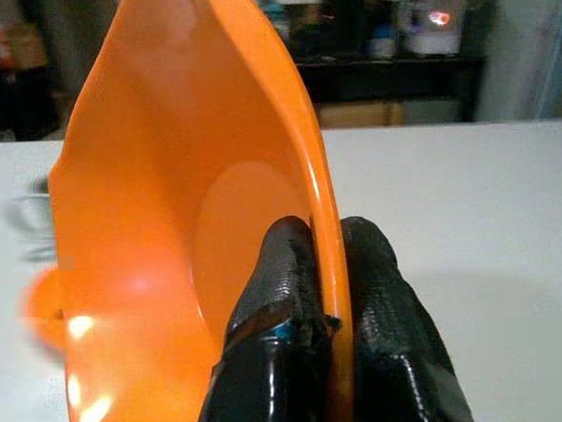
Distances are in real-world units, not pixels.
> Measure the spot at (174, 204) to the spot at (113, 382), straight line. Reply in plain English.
Just about 0.090 meters.
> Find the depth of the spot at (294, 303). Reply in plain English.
Somewhere near 0.060 meters.
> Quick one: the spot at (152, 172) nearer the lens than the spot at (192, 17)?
no
